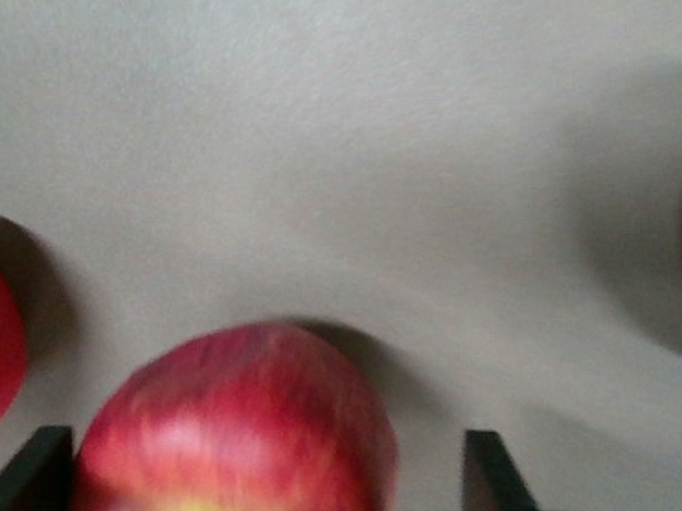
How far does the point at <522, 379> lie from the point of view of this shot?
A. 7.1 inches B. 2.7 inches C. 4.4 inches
A. 7.1 inches

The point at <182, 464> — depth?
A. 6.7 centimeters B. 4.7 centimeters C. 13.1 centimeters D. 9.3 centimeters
C. 13.1 centimeters

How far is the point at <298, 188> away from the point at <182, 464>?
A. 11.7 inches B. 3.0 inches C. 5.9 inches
B. 3.0 inches

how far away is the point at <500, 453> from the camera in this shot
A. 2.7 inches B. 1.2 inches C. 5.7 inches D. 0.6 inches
C. 5.7 inches

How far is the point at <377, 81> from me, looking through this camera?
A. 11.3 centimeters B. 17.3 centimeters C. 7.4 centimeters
B. 17.3 centimeters

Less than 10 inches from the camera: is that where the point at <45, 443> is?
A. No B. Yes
B. Yes

